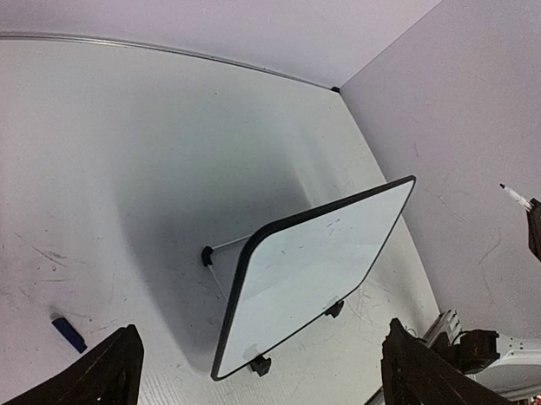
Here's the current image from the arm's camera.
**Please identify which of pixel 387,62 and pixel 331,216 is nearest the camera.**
pixel 331,216

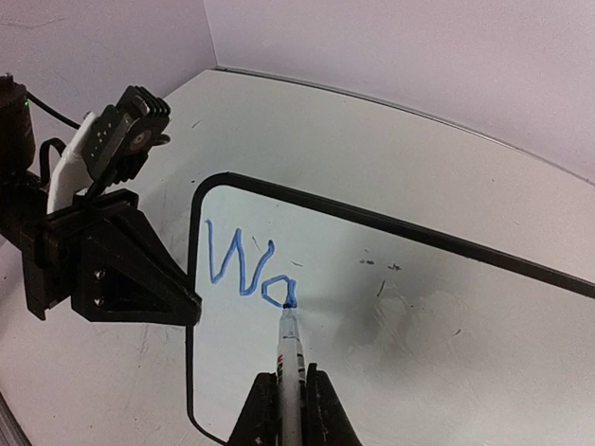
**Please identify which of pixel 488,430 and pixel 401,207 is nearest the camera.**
pixel 488,430

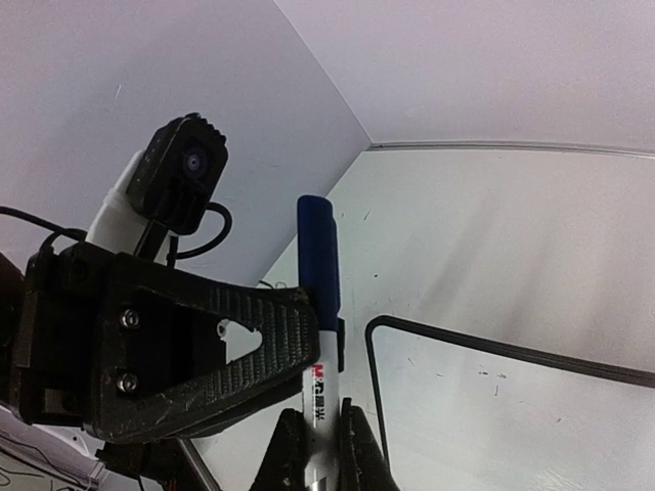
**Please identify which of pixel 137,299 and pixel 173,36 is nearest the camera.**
pixel 137,299

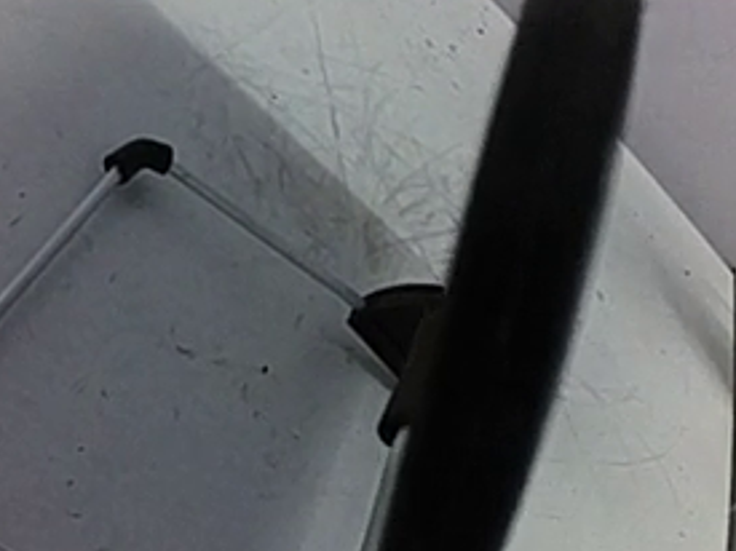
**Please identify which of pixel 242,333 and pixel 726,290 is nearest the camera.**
pixel 242,333

